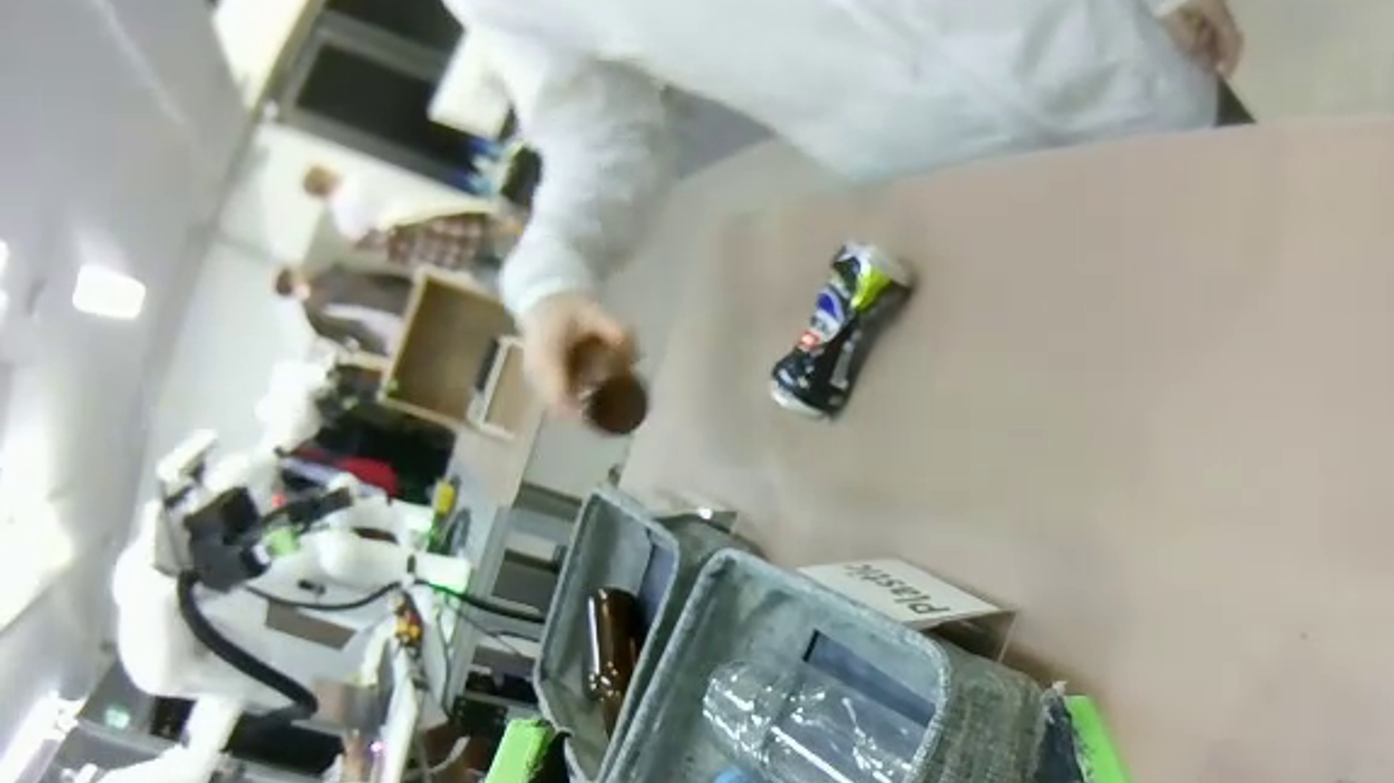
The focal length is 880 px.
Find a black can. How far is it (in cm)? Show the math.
Position in the image: (837, 328)
Edge pixels: (797, 412), (885, 252)
Size in the image = √((885 − 797)² + (412 − 252)²) = 183 px
Real size ≈ 13.9 cm
Distance = focal length × real size / size in the image = 880 × 13.9 / 183 = 66.8 cm
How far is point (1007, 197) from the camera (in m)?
0.56
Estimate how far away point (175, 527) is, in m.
0.71
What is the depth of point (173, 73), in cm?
315.3
